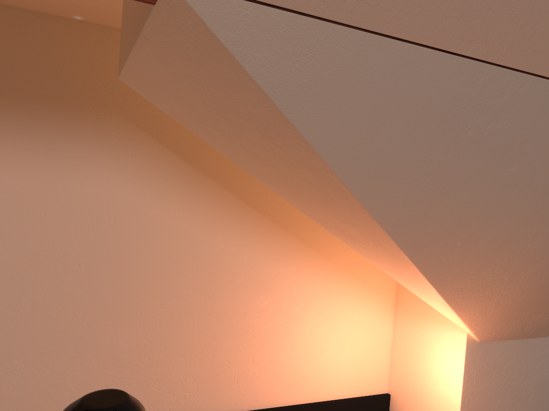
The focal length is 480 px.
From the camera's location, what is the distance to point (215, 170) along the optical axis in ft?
7.62

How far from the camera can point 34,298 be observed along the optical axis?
2026 mm

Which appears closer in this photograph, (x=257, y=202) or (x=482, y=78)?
(x=482, y=78)

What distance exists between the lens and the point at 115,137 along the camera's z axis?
83.6 inches

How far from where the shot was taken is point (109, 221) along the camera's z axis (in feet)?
6.98

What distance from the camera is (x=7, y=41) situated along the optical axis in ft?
6.39

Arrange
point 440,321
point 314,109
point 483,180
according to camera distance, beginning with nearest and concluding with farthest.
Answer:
point 314,109 < point 483,180 < point 440,321

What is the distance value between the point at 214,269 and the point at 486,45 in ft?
5.20

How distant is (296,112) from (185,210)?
1.23 meters

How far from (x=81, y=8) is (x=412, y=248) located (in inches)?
63.8

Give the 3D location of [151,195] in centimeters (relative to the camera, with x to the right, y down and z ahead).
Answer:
(-57, -13, 220)

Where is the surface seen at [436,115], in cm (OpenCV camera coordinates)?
(44, -29, 128)

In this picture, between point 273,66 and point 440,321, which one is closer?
point 273,66

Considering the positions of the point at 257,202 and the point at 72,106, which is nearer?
the point at 72,106

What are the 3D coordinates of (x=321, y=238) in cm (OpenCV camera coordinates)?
(26, 8, 259)

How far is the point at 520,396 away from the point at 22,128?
2770 millimetres

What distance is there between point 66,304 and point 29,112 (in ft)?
2.73

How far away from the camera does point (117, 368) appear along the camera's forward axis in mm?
2202

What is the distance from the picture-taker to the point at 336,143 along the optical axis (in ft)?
4.09

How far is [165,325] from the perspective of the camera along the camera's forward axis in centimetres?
227

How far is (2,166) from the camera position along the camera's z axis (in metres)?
1.95

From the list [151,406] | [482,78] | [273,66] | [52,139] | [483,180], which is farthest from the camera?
[151,406]

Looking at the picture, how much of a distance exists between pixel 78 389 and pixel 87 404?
1.68 metres
